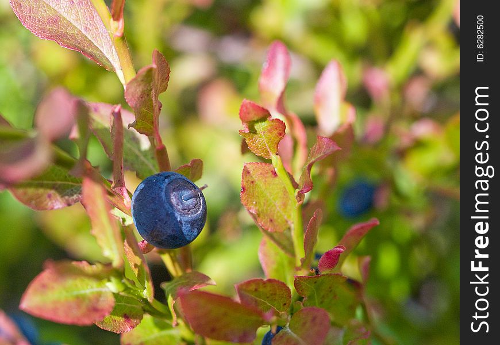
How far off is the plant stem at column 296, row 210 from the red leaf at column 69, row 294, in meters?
0.028 m
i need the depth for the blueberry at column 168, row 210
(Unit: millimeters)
86 mm
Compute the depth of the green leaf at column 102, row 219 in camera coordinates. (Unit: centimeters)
7.8 cm
